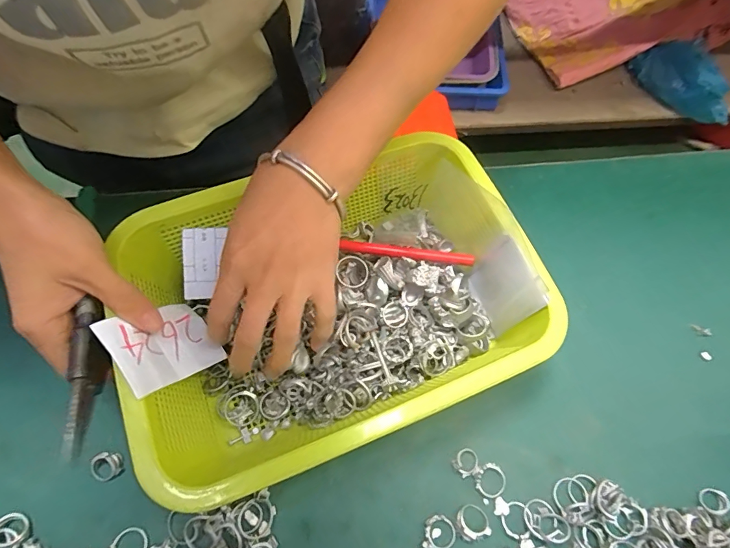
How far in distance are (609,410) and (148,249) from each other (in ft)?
1.165

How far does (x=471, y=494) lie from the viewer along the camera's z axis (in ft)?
0.966

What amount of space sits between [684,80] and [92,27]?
4.356 feet

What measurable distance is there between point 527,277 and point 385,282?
0.341 feet

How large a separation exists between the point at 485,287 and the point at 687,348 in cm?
17.4

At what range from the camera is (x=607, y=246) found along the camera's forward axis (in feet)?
1.249

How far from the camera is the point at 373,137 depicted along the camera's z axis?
10.89 inches

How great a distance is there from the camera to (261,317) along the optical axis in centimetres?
26.6

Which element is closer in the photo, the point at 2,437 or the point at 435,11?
the point at 435,11

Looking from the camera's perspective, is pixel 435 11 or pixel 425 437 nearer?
pixel 435 11

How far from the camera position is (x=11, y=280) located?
25.2 centimetres

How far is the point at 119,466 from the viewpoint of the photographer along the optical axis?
306 mm

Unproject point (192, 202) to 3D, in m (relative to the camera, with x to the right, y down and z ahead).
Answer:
(-0.119, -0.050, 0.309)

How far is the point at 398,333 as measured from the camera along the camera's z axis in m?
0.329

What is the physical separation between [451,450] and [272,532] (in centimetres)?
13.1

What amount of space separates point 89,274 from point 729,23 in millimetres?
1594

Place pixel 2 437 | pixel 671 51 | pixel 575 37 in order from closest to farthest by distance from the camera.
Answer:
pixel 2 437 → pixel 671 51 → pixel 575 37

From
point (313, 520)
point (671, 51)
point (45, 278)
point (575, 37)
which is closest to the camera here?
point (45, 278)

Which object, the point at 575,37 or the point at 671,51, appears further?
the point at 575,37

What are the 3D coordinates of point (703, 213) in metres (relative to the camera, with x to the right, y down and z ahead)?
(0.323, -0.057, 0.394)

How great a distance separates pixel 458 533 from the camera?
285 millimetres

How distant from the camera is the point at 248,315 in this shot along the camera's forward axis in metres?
0.266

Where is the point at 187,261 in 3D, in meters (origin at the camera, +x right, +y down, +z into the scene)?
(-0.125, -0.009, 0.317)
